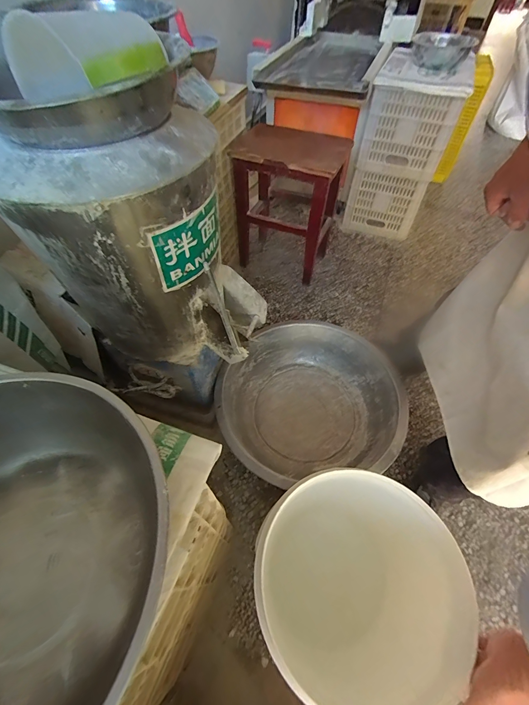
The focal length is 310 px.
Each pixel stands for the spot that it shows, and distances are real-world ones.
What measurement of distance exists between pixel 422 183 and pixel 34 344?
60.30 inches

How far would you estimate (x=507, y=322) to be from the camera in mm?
538

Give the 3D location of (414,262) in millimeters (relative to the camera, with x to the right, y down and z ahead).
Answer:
(704, -425, 1447)

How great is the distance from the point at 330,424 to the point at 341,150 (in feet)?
2.88

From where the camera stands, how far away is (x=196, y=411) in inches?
37.10

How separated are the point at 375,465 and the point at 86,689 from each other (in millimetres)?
671

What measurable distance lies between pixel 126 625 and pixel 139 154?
49.1cm

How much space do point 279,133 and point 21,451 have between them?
1.26 metres

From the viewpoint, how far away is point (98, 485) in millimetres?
317

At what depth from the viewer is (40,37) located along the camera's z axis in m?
0.38

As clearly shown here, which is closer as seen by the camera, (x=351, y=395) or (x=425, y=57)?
(x=351, y=395)

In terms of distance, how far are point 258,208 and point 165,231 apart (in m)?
1.04

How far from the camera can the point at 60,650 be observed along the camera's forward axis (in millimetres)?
242

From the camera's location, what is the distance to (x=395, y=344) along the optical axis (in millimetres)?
1165

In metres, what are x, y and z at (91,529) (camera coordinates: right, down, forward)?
(-0.165, 0.169, 0.294)

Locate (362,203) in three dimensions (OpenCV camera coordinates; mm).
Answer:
(479, -732, 1508)

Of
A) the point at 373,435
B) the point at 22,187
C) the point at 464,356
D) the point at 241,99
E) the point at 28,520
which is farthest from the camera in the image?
the point at 241,99

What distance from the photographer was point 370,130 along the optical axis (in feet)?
4.16

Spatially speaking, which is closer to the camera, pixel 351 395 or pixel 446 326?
pixel 446 326

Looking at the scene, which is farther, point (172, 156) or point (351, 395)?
point (351, 395)

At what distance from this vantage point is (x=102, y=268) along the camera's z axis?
46.2cm

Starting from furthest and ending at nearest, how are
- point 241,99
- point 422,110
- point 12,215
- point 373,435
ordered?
point 422,110 → point 241,99 → point 373,435 → point 12,215

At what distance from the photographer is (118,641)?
0.796ft
